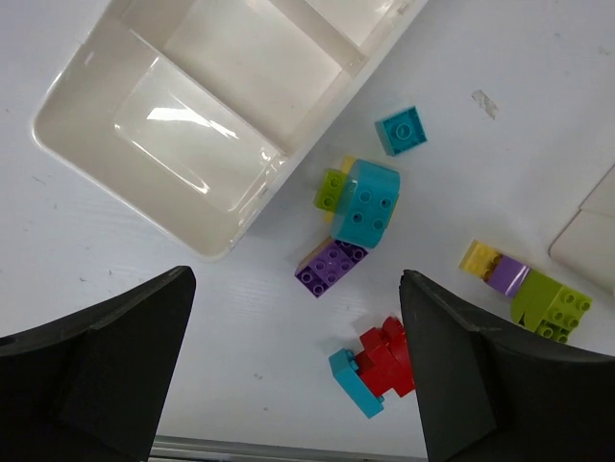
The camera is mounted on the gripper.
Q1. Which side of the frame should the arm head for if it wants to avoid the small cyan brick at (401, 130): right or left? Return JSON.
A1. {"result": "left"}

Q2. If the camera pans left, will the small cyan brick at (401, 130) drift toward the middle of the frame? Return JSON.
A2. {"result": "no"}

